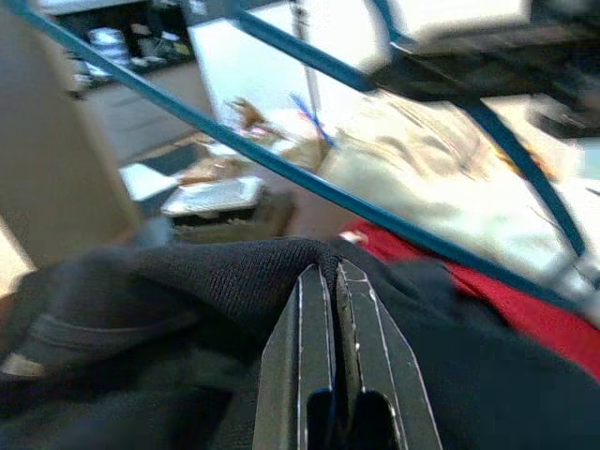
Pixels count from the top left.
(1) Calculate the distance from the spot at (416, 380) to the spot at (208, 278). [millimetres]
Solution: 57 millimetres
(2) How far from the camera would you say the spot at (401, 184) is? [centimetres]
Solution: 36.0 centimetres
